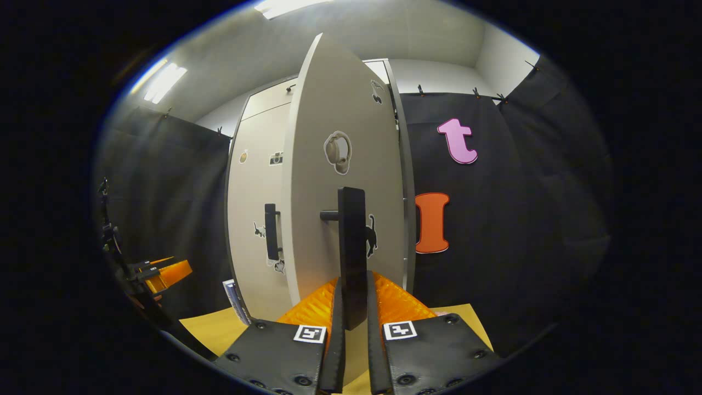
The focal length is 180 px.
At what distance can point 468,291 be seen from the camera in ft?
2.051

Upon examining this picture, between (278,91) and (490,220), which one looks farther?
(490,220)

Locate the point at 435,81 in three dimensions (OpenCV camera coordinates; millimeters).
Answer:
(835, -1369, 1219)

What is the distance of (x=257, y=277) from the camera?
41.4 cm

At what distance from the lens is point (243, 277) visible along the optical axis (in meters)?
0.428

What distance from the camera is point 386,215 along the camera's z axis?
0.838 ft

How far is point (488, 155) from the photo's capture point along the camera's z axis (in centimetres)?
63.6

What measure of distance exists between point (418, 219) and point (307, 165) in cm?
71.8

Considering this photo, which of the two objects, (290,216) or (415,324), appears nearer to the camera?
(415,324)

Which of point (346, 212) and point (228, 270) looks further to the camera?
point (228, 270)

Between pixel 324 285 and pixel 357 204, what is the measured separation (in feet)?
0.253

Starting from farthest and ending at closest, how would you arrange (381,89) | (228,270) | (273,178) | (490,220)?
(228,270)
(490,220)
(273,178)
(381,89)

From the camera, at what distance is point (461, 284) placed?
25.55 inches

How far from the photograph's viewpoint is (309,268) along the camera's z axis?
0.414ft

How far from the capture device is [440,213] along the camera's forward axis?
0.723 meters

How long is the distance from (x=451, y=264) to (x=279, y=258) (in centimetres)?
73.0

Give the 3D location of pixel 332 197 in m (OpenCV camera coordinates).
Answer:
(-0.018, -0.005, 0.158)

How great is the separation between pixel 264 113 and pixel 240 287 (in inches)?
25.88

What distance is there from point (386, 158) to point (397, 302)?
0.774 ft

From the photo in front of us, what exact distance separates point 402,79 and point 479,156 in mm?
1337

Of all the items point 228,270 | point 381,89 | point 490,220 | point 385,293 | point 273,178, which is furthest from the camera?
point 228,270

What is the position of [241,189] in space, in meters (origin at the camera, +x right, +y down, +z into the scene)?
(-0.318, -0.040, 0.435)

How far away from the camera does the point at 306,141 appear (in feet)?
0.459
